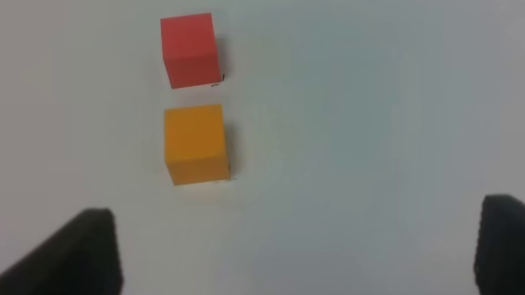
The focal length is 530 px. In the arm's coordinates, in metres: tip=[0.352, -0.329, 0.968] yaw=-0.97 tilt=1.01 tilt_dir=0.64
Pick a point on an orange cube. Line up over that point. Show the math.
Orange cube: at (196, 143)
Where the gripper would land: below the image
Error right in the image ≈ -0.068 m
Error up in the image ≈ 0.135 m
Image right, in the arm's axes = (cos(yaw), sin(yaw)) = (cos(-0.97), sin(-0.97)) = (0.565, -0.825)
Image up, in the arm's axes = (-sin(yaw), cos(yaw)) = (0.825, 0.565)
Move = error right · image right + error up · image up = -0.068 · (0.565, -0.825) + 0.135 · (0.825, 0.565) = (0.073, 0.132) m
New position = tip + move = (0.352, -0.329) + (0.073, 0.132) = (0.425, -0.197) m
Length of the move = √(0.073² + 0.132²) = 0.151 m
Lined up before the move (within 0.02 m)? 0.151 ≥ 0.02, so no
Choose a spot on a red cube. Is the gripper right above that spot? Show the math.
Red cube: at (188, 36)
Where the gripper would land: below the image
Error right in the image ≈ -0.079 m
Error up in the image ≈ 0.225 m
Image right, in the arm's axes = (cos(yaw), sin(yaw)) = (cos(-0.97), sin(-0.97)) = (0.565, -0.825)
Image up, in the arm's axes = (-sin(yaw), cos(yaw)) = (0.825, 0.565)
Move = error right · image right + error up · image up = -0.079 · (0.565, -0.825) + 0.225 · (0.825, 0.565) = (0.141, 0.192) m
New position = tip + move = (0.352, -0.329) + (0.141, 0.192) = (0.493, -0.137) m
Length of the move = √(0.141² + 0.192²) = 0.238 m
Lined up (within 0.02 m)? 0.238 ≥ 0.02, so no
